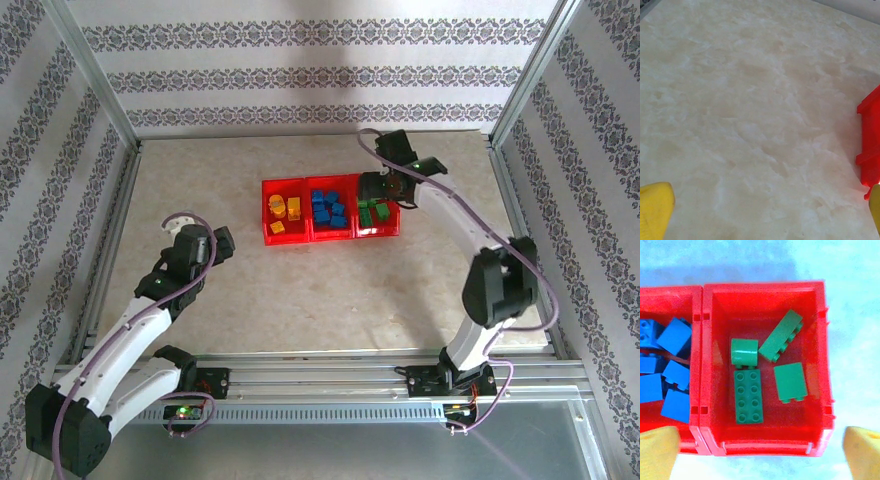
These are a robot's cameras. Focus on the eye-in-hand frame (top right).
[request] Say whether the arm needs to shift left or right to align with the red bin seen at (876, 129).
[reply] Hmm, right.
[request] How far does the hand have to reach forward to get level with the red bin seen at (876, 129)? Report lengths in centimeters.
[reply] That'd be 16.6 cm.
